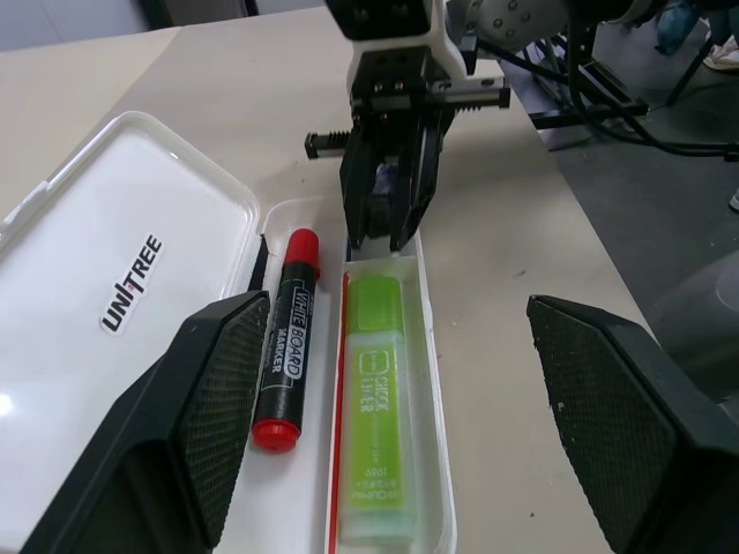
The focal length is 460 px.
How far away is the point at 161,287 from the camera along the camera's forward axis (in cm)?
19.8

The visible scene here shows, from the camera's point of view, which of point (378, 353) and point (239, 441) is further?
point (378, 353)

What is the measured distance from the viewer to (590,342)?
7.7cm

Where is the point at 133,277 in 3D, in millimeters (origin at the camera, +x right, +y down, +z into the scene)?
(-98, 0, 188)

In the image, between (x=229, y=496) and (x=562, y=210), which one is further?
(x=562, y=210)

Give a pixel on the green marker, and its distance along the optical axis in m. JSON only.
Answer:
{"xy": [372, 417], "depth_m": 0.179}

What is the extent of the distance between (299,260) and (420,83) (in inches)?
4.13

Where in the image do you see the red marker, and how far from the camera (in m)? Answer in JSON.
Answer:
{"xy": [283, 347], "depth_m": 0.200}

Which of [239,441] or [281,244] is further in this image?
[281,244]

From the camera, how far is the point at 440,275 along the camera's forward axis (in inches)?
9.30

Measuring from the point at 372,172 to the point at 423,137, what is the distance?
0.029 m

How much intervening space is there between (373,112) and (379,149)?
0.018 metres

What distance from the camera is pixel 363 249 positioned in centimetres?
25.3

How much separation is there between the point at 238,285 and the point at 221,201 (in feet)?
0.177

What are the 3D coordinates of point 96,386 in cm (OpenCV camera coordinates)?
(-9.5, 3.8, 15.8)

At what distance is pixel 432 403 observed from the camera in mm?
186

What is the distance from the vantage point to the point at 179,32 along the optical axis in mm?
644

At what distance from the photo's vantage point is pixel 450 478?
0.539 ft

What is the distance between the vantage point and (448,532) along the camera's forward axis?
0.150 meters
